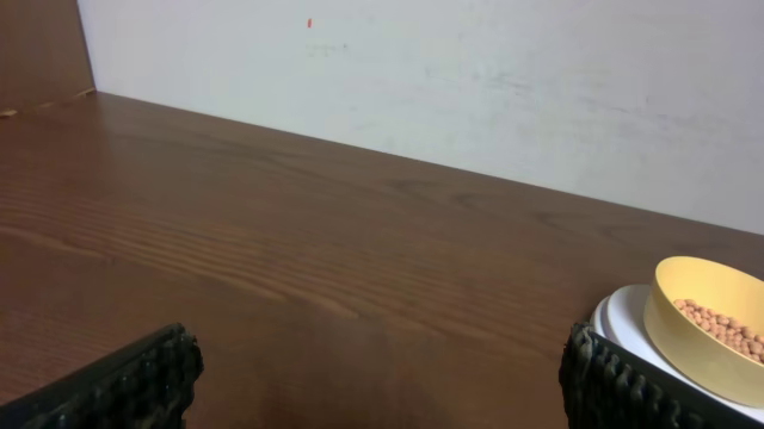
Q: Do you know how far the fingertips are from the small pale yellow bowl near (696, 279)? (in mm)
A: 345
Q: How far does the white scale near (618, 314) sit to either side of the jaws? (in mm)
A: 192 right
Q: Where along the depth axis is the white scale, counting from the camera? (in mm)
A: 316
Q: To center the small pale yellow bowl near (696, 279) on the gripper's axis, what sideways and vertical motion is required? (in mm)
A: 260 right, 117 down
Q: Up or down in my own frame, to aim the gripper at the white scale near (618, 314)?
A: down
